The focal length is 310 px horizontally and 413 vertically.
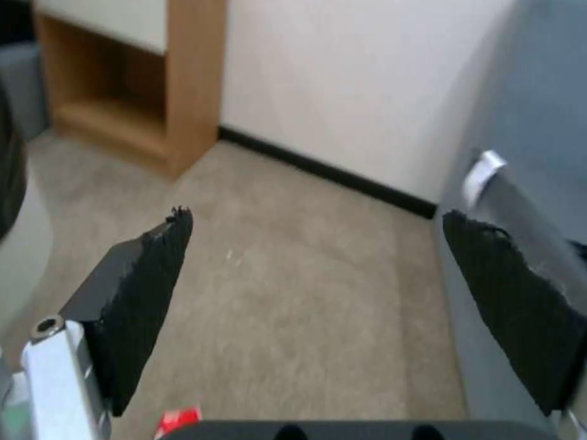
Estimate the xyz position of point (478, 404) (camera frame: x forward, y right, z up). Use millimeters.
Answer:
(532, 323, -242)

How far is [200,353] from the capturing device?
55.0 cm

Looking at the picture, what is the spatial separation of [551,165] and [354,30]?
23.56 inches

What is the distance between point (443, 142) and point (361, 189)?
0.288 m

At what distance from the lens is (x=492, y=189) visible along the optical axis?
627 millimetres

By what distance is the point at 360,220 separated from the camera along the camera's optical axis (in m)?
0.988

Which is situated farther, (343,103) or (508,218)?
(343,103)

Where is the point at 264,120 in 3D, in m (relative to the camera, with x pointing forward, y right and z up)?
(1.119, -0.106, 0.271)

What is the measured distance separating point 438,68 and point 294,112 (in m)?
0.465

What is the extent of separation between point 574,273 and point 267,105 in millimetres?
910

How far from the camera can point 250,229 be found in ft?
2.735

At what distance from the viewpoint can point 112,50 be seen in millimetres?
1067

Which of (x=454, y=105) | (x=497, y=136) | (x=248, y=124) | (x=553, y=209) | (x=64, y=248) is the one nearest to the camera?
(x=553, y=209)

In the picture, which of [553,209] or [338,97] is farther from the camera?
[338,97]

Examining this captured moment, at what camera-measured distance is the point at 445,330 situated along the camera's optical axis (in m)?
0.725

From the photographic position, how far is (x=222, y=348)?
0.568 m

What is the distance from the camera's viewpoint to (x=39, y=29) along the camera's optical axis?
82.8cm

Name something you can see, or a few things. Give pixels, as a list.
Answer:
- wrapper (177, 421)
